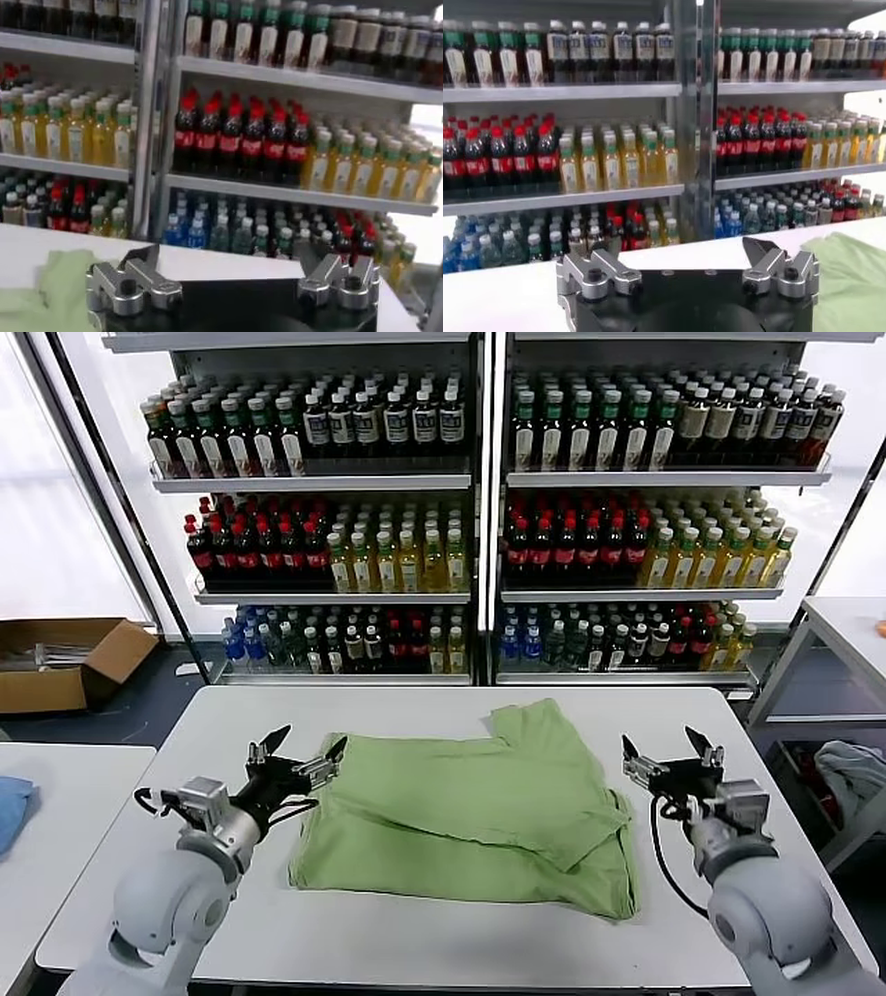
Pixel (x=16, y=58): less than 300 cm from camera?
yes
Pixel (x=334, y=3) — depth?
125.9 cm
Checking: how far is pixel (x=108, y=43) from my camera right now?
102.8 cm
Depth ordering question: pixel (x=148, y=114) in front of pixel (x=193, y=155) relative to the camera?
yes
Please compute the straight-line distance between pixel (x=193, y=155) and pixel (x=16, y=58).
81.5 cm
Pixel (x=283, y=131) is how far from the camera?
105.1 cm
